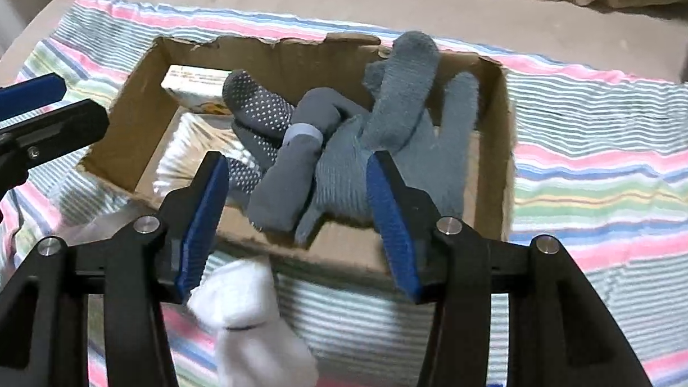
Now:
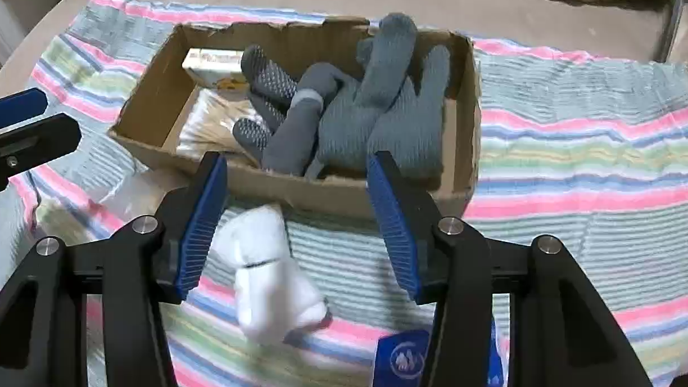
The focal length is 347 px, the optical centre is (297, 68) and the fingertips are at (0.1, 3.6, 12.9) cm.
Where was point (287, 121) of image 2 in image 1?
[279, 162]
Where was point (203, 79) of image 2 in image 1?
[185, 101]
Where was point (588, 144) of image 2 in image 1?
[622, 184]
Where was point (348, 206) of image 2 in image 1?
[348, 268]
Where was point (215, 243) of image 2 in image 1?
[195, 298]
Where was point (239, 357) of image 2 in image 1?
out of view
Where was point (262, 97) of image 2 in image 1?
[250, 130]
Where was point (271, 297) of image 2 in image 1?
[257, 363]
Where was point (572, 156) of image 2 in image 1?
[605, 199]
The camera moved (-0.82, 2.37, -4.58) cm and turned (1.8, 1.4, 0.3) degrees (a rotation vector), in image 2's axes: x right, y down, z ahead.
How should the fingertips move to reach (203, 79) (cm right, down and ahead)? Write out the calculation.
Match in image 1: (185, 101)
Lens distortion: small
With the camera's turn undone = (185, 101) rotated by (-1.8, -1.4, -0.3) degrees = (175, 113)
Shift in y = 113 - 79 = 34 px
Pixels from centre = 113 - 68 = 45 px
Depth = (focal length * move down - pixels from centre * move ahead) / shift = (347 * 2.37 - 45 * (-4.58)) / 34 = (822.39 - (-206.1)) / 34 = 1028.49 / 34 = 30.2 cm
Right of the camera: about -8.5 cm
Down from the camera: about 0.9 cm
From the fingertips = (right, down, depth) - fingertips = (-8.5, 0.9, 30.2) - (0.1, 3.6, 12.9) = (-8.6, -2.7, 17.3) cm
Would closing now pinch that exact spot? no
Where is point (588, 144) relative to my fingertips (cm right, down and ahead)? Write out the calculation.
Match in image 1: (622, 184)
Lens distortion: too large to triangulate
Depth: about 19.9 cm
Right of the camera: about 23.2 cm
Down from the camera: about 6.0 cm
From the fingertips = (right, down, depth) - fingertips = (23.2, 6.0, 19.9) - (0.1, 3.6, 12.9) = (23.1, 2.4, 7.0) cm
Would closing now pinch that exact spot? no
